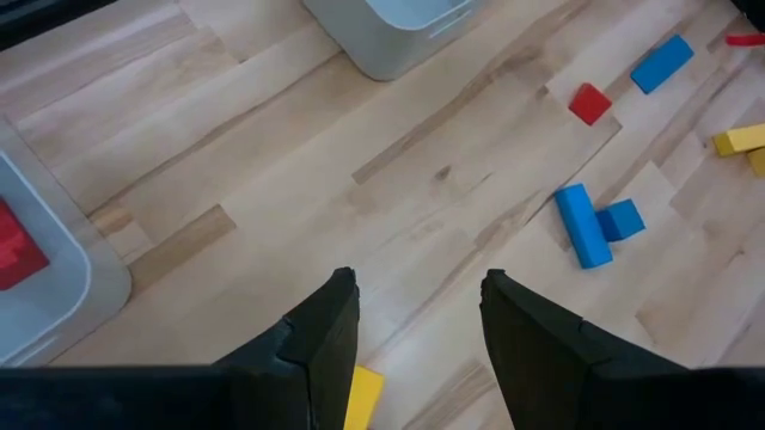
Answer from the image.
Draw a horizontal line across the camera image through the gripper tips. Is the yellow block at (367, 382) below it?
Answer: Yes.
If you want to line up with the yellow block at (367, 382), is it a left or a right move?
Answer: Left, as far as I can tell.
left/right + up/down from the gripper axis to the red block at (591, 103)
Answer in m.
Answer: In gripper coordinates, pointing the fingers straight at the red block at (591, 103) calls for a shift of 0.199 m to the right and 0.032 m up.
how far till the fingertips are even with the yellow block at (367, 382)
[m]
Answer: 0.122 m from the fingertips.
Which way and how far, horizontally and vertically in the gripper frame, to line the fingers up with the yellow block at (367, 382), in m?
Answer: You'd move 0.024 m to the left and 0.148 m down.
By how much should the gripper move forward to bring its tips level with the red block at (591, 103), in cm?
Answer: About 31.4 cm, forward only.
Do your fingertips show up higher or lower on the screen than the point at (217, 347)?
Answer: In the 2D image, the fingertips appear higher than the point at (217, 347).
